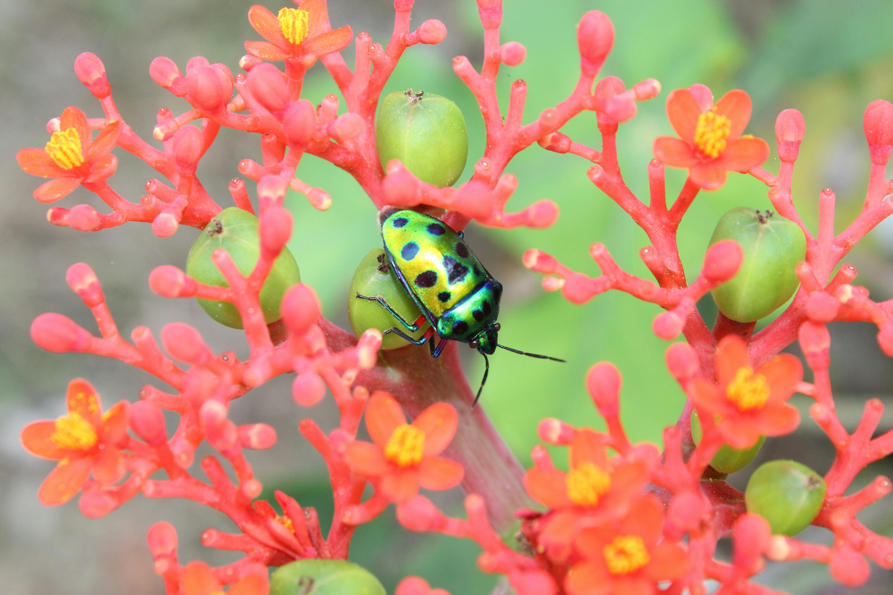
| the unripe green fruit at [245, 259] physical width | 1 centimeter |
| camera range to the unripe green fruit at [245, 259] | 10 centimeters |
